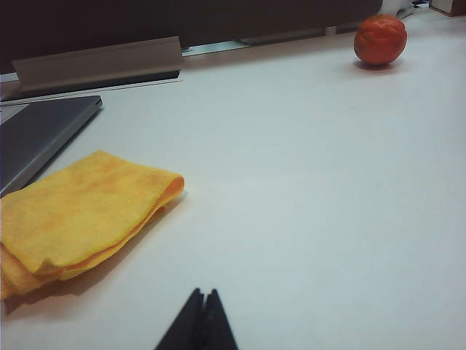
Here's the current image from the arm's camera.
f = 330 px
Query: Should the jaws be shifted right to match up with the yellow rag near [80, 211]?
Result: No.
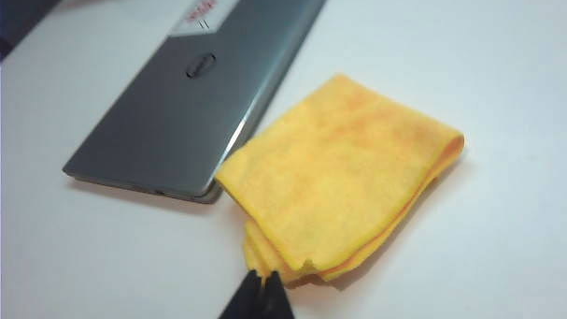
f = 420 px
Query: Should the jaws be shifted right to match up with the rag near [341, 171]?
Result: Yes.
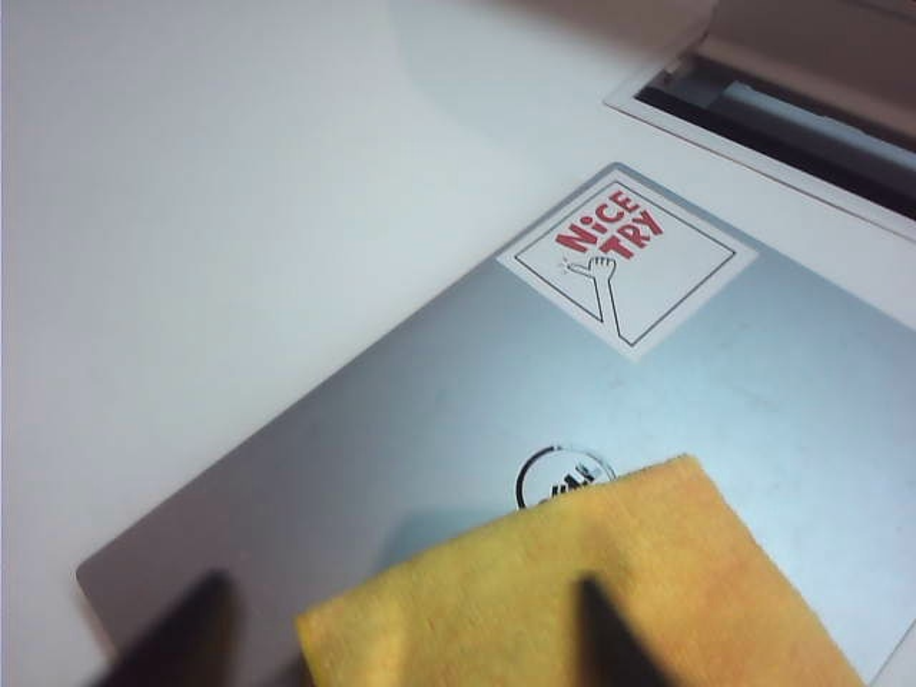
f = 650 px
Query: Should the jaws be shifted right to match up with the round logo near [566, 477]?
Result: Yes.
